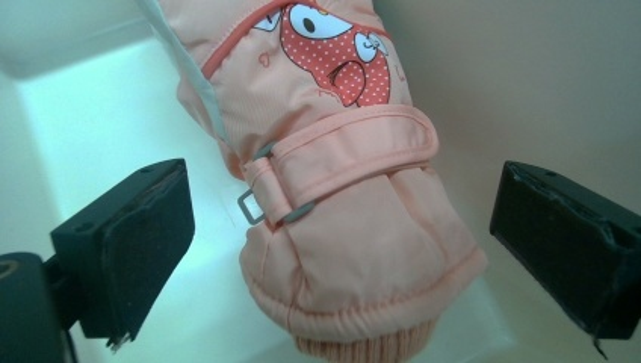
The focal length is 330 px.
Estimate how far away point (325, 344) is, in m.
0.106
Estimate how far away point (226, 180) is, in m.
0.189
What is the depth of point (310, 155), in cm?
10.6
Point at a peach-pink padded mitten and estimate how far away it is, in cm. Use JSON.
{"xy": [356, 250], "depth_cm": 10.1}
